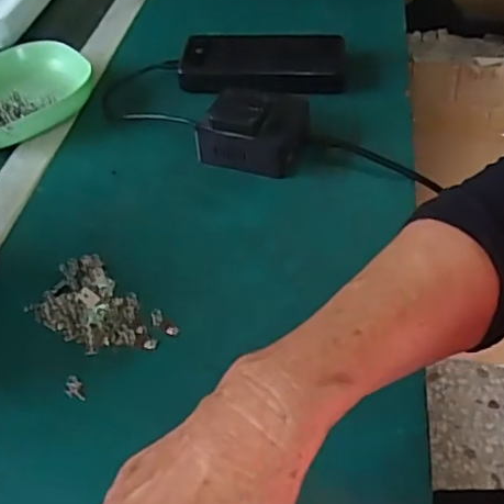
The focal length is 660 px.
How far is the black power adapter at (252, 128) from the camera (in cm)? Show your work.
Endpoints: (195, 130), (309, 130)
Real size ≈ 9.5 cm
Size in pixels = 309 - 195 = 114 px
Depth = focal length × real size / size in pixels = 660 × 9.5 / 114 = 55.0 cm
